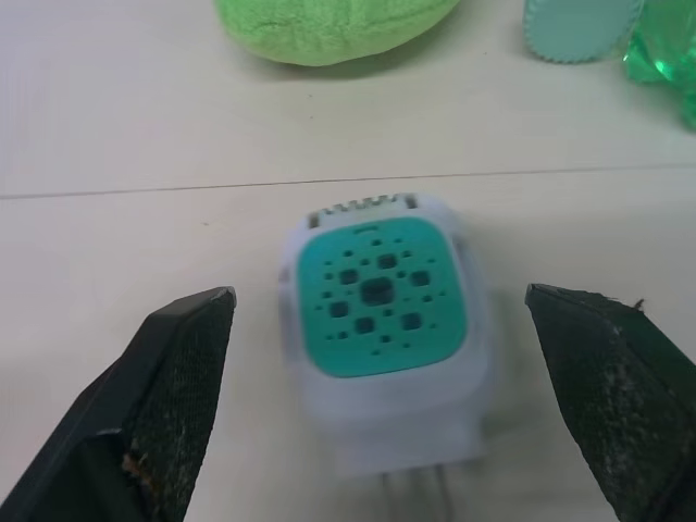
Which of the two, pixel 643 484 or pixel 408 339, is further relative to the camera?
pixel 408 339

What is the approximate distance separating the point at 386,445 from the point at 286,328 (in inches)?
1.56

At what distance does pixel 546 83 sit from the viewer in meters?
0.177

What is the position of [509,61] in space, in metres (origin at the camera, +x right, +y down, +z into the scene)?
(0.070, -0.088, 0.185)

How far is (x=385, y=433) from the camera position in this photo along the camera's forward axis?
0.352ft

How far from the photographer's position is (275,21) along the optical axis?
0.170 m

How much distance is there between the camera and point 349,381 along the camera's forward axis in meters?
0.104

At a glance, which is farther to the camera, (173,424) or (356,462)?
(356,462)

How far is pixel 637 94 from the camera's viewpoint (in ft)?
0.549

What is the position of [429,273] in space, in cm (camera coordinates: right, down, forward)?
(2.1, 0.3, 11.4)

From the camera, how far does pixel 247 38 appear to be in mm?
177

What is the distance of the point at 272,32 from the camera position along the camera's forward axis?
17.3 centimetres

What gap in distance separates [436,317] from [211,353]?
54mm

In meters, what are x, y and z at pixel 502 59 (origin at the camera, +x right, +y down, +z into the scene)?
(0.068, -0.089, 0.186)

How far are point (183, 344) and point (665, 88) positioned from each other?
196 millimetres

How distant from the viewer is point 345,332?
4.35 inches

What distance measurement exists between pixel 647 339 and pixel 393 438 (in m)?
0.063

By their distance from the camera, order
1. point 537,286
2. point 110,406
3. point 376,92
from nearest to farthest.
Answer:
1. point 110,406
2. point 537,286
3. point 376,92

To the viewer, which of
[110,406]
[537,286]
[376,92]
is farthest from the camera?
[376,92]

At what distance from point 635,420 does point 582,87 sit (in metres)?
0.153

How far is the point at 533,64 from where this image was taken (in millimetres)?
182

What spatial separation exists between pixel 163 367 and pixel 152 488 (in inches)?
0.68

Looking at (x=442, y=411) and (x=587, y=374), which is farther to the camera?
(x=442, y=411)
